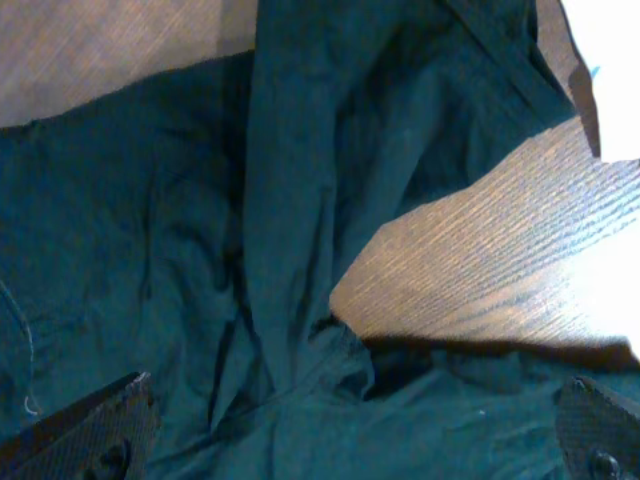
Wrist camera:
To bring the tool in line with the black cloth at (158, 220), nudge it left.
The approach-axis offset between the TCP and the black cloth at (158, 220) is 20cm.
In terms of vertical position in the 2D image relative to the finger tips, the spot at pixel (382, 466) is further down.
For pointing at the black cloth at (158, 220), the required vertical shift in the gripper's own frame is down.
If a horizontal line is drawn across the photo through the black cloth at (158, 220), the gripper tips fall below it.
